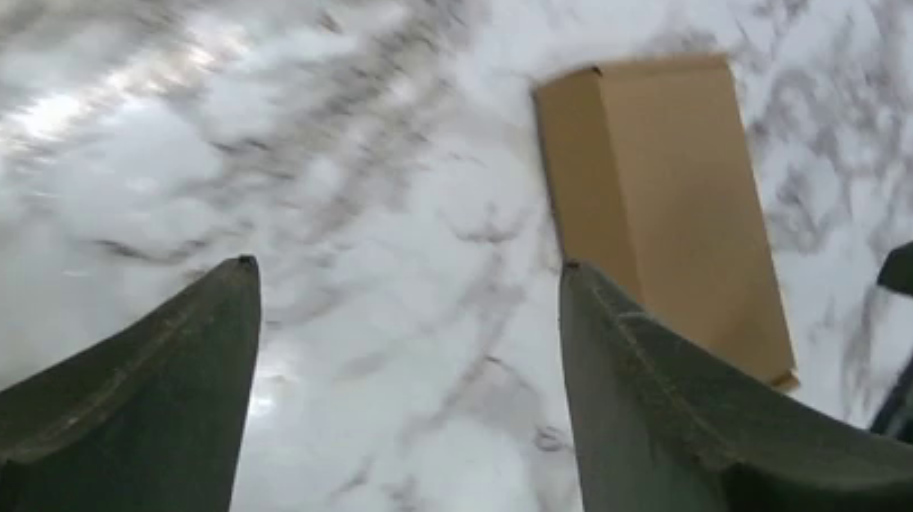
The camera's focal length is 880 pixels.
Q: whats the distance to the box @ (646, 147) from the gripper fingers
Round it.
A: ~18 cm.
